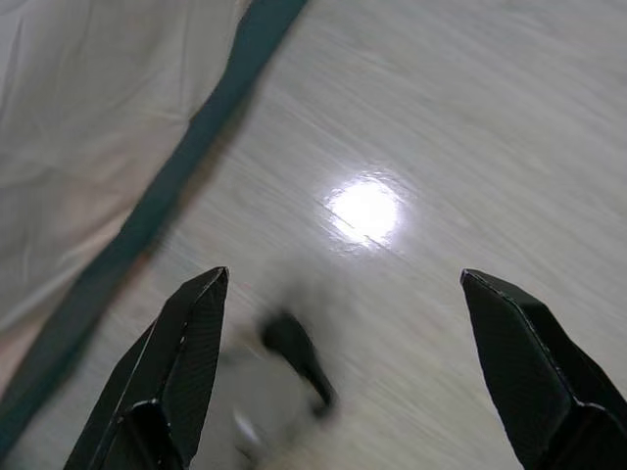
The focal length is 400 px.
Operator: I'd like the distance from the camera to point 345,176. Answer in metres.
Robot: 0.641m.
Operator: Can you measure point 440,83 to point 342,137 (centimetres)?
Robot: 18.2cm.
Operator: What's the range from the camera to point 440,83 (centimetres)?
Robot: 64.2cm.
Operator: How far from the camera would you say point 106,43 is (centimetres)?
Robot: 32.9cm.
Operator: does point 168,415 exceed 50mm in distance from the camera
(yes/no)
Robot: Yes.
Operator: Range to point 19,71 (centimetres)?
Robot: 28.6cm.
